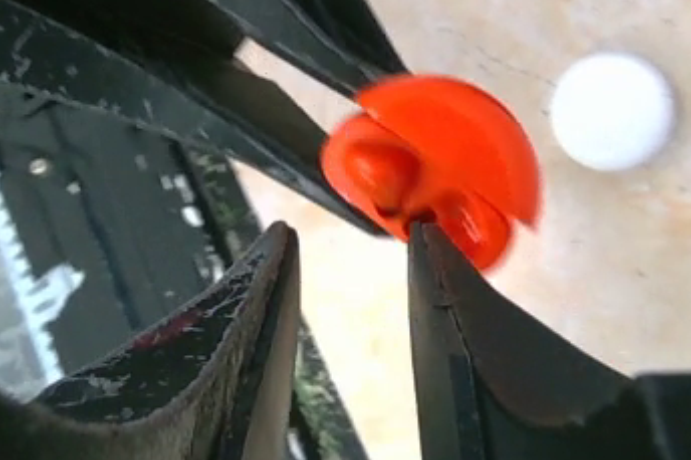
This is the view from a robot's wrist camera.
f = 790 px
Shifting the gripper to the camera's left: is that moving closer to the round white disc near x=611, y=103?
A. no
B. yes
A

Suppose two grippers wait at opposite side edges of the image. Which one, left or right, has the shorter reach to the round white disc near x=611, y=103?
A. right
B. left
A

